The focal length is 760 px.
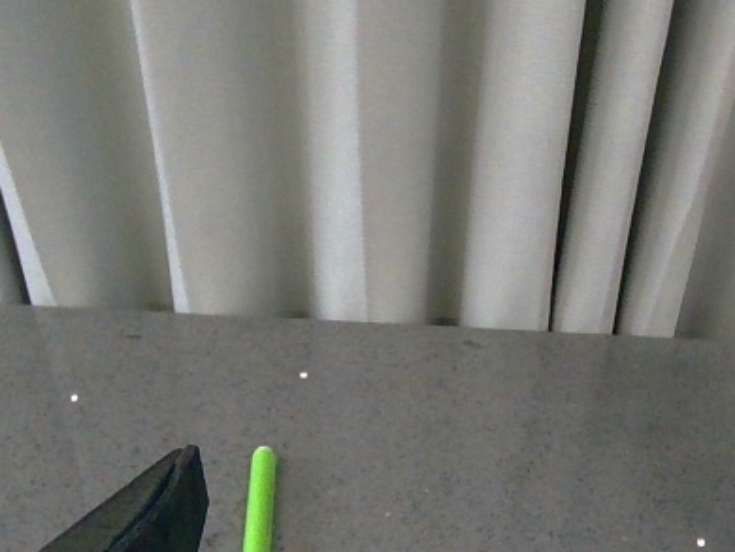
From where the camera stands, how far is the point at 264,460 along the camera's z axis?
0.489m

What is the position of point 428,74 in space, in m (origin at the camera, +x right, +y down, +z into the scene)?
(0.047, -0.150, 0.569)

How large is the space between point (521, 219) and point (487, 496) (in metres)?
0.234

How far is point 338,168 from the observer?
1.971 ft

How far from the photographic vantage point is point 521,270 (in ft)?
2.068

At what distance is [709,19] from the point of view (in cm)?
51.4

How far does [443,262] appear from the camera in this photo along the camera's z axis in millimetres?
664

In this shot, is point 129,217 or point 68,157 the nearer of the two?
point 68,157

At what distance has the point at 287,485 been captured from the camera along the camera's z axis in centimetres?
48.5

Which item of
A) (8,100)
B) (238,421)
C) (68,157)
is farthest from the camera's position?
(68,157)

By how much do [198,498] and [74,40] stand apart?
56.9cm

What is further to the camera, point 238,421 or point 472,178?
point 472,178

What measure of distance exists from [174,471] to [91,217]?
0.613 meters

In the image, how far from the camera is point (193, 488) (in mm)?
98

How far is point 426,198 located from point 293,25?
6.57 inches

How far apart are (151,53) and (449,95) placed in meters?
0.218

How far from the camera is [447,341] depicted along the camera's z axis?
2.100ft

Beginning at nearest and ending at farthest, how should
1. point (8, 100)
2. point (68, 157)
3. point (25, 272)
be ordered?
point (8, 100) → point (68, 157) → point (25, 272)

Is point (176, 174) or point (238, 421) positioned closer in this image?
point (238, 421)

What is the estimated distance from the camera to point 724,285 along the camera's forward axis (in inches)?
25.98

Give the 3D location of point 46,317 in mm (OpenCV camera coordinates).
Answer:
(-275, 37, 670)

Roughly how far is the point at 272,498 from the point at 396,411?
0.126 m

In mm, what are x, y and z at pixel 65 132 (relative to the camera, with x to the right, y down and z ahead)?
(-236, -111, 619)
